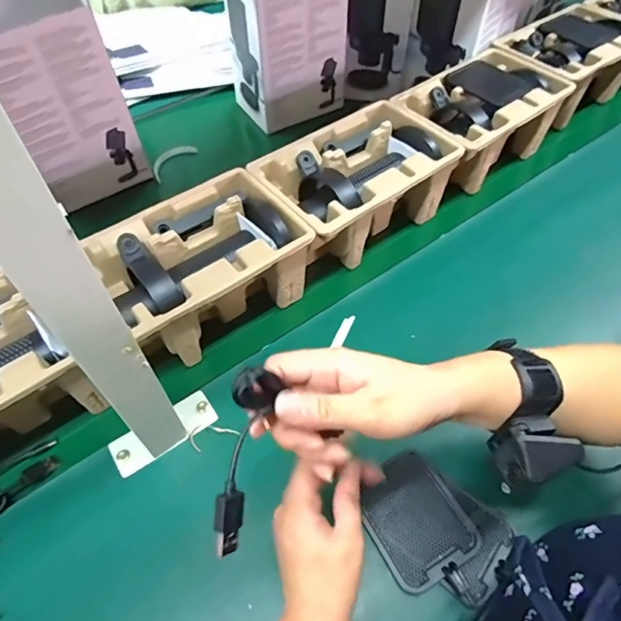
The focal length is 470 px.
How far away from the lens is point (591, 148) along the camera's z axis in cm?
71.0

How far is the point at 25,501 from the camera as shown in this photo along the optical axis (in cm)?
41.6

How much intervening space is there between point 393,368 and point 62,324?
7.79 inches

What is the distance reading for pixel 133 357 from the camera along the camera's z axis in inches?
13.12

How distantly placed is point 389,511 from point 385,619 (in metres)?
0.079

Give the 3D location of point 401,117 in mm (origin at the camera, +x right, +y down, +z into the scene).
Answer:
(118, -248, 604)

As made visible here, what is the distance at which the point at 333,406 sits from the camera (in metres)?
0.269

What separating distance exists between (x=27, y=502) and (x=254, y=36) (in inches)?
24.53

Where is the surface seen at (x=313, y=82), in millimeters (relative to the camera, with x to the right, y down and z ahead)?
(4, -358, 738)

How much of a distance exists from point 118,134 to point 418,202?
407 mm

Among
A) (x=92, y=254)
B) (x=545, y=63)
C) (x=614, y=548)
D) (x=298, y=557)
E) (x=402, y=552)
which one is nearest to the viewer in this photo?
(x=614, y=548)

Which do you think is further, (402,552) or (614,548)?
(402,552)

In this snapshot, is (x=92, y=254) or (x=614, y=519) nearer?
(x=614, y=519)

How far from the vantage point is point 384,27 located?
0.721m

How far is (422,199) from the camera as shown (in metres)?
0.608

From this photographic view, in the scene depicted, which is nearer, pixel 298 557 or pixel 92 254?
pixel 298 557

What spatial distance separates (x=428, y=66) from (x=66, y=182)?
0.564 metres

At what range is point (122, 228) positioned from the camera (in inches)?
19.07

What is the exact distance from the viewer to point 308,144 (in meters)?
0.571

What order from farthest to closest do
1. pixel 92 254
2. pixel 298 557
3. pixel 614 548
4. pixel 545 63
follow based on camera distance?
pixel 545 63, pixel 92 254, pixel 298 557, pixel 614 548

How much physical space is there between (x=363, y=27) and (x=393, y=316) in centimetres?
45.0

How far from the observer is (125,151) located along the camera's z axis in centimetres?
64.3

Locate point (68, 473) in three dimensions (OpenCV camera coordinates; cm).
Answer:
(-22.4, 15.1, 43.3)
